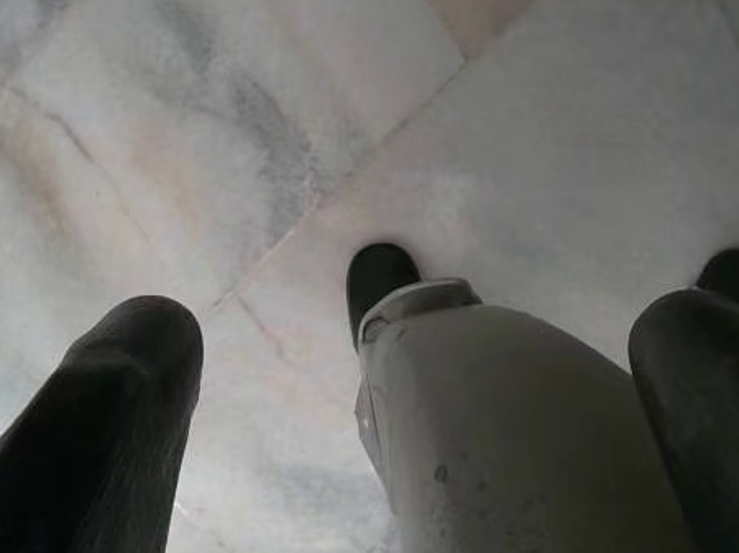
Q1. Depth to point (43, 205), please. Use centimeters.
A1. 58.6cm

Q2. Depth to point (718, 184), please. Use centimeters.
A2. 57.6cm

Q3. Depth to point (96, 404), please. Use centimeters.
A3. 7.0cm

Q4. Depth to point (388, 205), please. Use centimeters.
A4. 58.2cm

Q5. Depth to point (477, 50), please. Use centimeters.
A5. 56.9cm

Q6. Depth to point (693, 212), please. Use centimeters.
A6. 57.8cm

